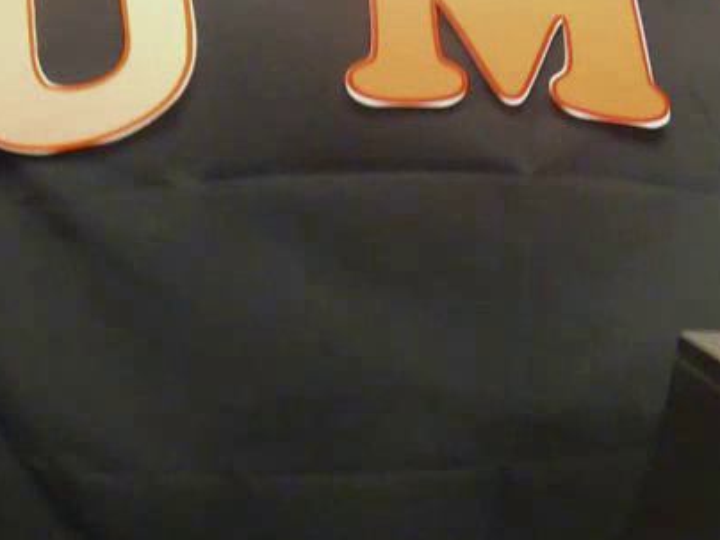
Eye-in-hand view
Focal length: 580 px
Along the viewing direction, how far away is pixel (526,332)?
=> 0.662 m.
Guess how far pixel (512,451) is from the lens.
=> 0.698 m.
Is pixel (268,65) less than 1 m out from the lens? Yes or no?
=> Yes.
